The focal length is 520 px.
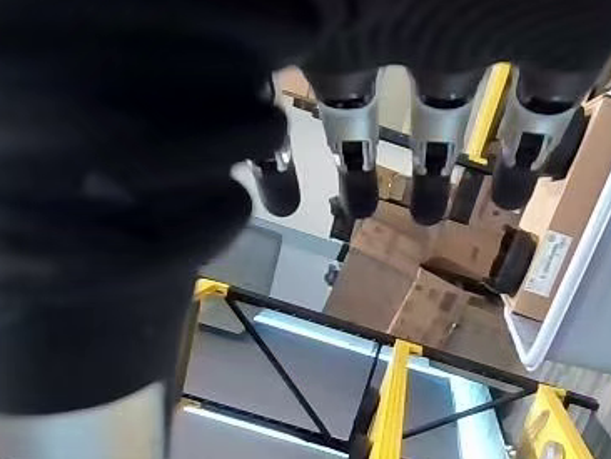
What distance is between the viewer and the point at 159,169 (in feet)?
0.251

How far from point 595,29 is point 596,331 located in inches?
34.64

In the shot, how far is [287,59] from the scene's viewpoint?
0.083 metres

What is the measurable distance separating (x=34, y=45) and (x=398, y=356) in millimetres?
1425

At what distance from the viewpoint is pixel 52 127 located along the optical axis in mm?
72

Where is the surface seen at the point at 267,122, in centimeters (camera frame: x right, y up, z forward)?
(-0.6, 1.6, 8.6)

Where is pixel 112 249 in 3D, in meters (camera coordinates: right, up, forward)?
(-0.027, -0.003, 0.077)

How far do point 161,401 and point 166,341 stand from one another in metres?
0.012

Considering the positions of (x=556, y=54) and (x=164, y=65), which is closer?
(x=164, y=65)

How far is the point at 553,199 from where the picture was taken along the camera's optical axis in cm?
92.5

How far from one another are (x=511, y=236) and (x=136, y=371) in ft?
3.076

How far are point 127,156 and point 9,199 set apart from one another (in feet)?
0.052

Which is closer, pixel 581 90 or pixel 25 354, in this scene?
pixel 25 354

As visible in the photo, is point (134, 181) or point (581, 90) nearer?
point (134, 181)

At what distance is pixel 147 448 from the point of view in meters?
0.099

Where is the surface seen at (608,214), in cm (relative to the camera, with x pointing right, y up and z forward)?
(47.6, 2.6, 79.2)

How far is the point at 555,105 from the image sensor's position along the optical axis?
0.535 feet

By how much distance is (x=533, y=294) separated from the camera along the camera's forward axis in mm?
893

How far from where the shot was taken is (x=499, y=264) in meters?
0.960

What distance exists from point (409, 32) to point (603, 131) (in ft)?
2.931

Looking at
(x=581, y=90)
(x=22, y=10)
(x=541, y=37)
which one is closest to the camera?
(x=22, y=10)

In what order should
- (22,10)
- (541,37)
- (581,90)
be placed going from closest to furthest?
(22,10), (541,37), (581,90)

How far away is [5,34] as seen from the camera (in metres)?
0.070
